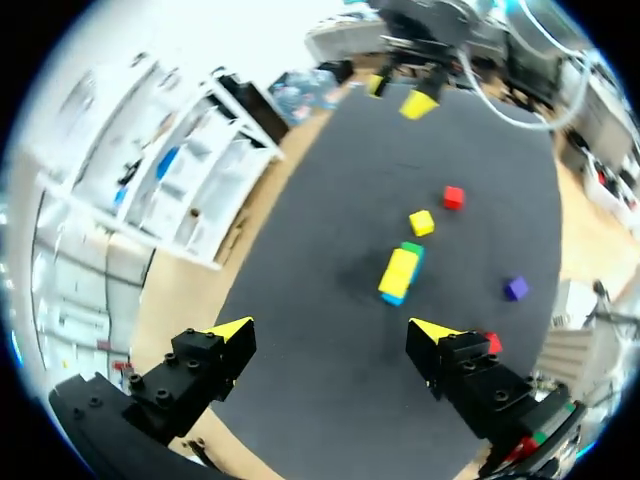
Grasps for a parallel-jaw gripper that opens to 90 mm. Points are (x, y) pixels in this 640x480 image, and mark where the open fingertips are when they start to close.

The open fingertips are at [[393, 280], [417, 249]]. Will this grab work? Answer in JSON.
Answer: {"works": false, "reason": "finger_hits_object"}

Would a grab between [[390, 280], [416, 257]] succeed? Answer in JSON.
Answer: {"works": false, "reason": "finger_hits_object"}

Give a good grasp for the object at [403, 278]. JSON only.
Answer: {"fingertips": [[384, 270], [417, 283]]}

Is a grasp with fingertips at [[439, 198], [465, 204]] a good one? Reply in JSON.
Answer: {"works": true}

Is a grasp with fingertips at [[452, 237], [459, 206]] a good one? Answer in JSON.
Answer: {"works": false, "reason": "finger_hits_object"}

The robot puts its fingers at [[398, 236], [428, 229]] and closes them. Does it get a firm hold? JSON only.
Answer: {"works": false, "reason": "finger_hits_object"}

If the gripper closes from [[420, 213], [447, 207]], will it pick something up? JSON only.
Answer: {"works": false, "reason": "finger_hits_object"}

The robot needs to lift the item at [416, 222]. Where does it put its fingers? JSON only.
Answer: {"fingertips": [[407, 231], [435, 221]]}

